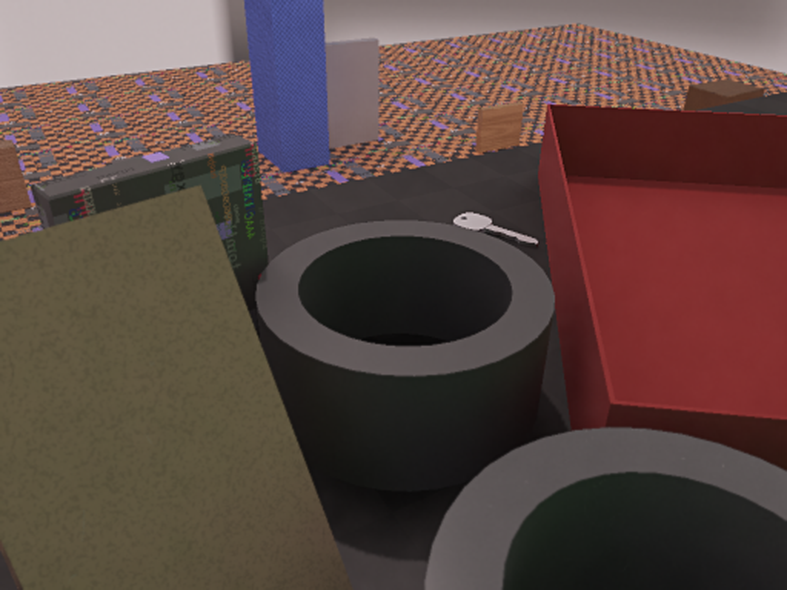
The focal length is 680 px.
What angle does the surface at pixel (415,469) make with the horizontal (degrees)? 90 deg
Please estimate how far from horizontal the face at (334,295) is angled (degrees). 90 deg
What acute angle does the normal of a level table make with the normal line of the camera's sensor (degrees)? 58 deg
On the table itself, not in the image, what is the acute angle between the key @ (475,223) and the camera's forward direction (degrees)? 53 deg
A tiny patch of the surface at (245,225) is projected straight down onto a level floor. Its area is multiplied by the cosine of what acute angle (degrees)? 90 deg
